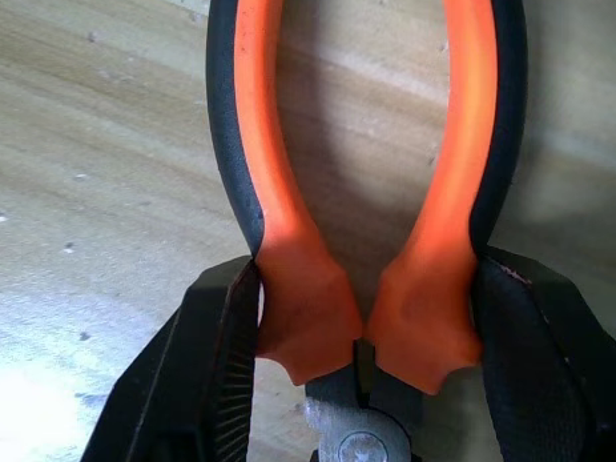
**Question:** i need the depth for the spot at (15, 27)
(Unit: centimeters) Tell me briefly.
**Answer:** The camera is 11.7cm from the spot at (15, 27).

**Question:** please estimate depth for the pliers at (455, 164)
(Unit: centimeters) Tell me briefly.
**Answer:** Roughly 8.9cm from the viewpoint.

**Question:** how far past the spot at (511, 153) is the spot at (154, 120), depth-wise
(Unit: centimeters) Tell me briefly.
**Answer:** Around 2.6cm, I think.

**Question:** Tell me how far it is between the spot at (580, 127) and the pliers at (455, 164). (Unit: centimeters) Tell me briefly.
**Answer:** roughly 3.6cm

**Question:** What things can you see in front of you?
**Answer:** I can see a pair of orange and black pliers, my two black gripper fingers and a wooden surface.

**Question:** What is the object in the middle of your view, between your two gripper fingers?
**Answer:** It is a pair of pliers with orange and black handles.

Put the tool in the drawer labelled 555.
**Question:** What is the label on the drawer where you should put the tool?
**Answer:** Drawer 555.

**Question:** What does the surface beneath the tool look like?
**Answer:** It has a streaky wood grain with small dark and pale specks scattered over it.

